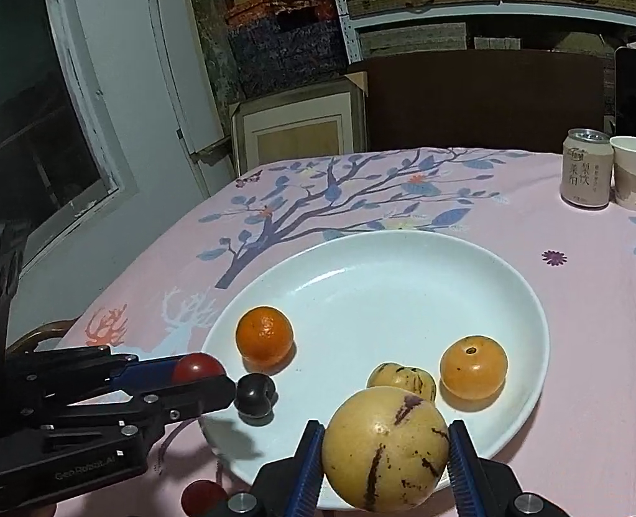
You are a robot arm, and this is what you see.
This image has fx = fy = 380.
Can you tell me whether the spot at 278,246 or the spot at 342,59 is closer to the camera?

the spot at 278,246

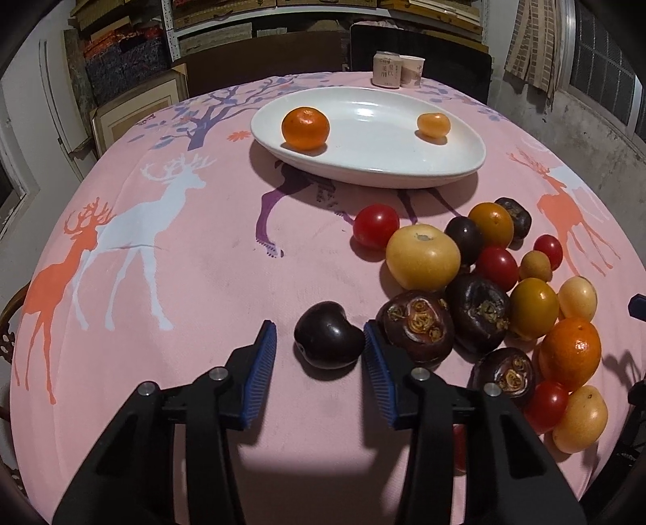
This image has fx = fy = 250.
Can you tell me whether the spot at 282,440 or the spot at 235,198 is closer to the camera?

the spot at 282,440

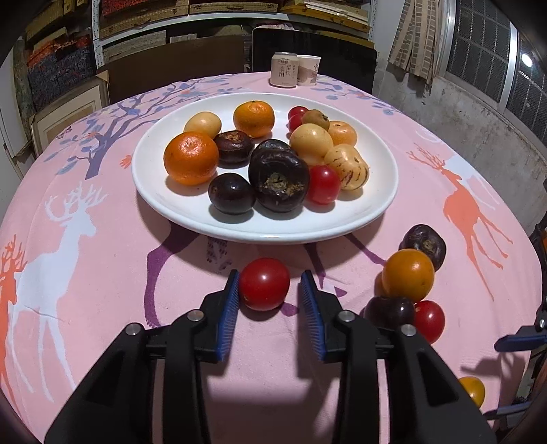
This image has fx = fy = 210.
Can you tell me whether the spot at 122,232 or the spot at 161,115 is closer to the camera?

the spot at 122,232

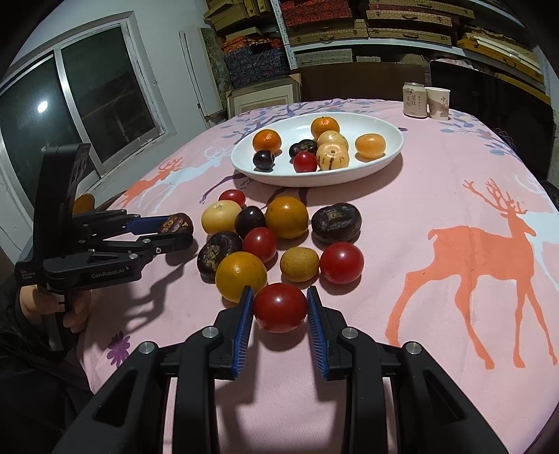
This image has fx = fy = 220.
Can you tell me whether the spot at 365,144 or the spot at 379,69 is closer to the camera?

the spot at 365,144

